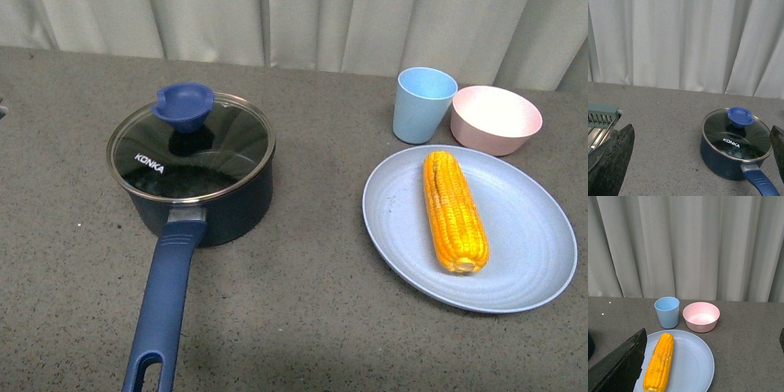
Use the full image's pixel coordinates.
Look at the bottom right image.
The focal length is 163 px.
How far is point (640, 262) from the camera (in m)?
0.630
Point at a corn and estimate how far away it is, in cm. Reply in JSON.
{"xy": [659, 361], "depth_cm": 36.1}
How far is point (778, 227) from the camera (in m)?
0.526
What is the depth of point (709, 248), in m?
0.572
